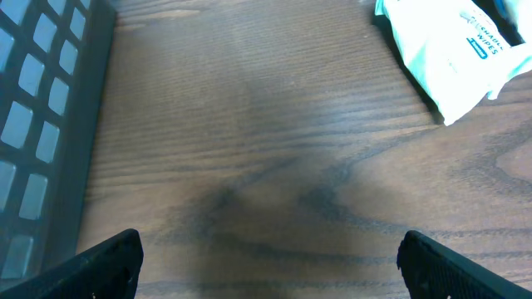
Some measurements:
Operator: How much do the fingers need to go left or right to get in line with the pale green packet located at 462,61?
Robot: Right: 13.5 centimeters.
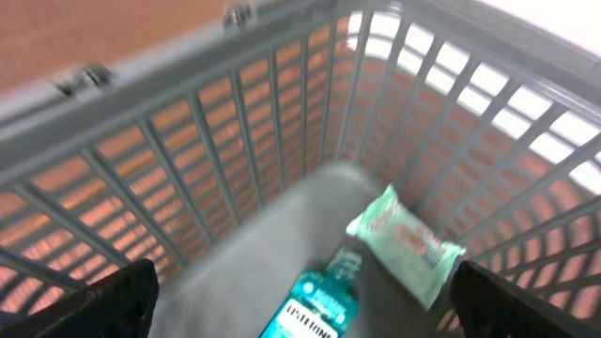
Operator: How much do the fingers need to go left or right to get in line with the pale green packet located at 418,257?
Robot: Right: 13.0 centimeters.
